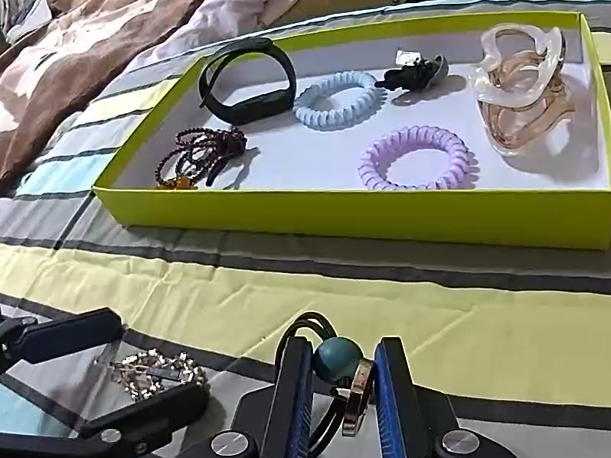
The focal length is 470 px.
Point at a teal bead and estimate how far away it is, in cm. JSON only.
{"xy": [335, 362], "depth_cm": 11.4}
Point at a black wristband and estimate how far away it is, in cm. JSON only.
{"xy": [272, 102], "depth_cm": 29.5}
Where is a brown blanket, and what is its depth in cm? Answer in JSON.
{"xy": [46, 79], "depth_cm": 76.7}
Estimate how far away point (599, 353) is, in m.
0.141
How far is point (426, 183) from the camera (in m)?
0.206
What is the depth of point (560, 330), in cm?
15.2
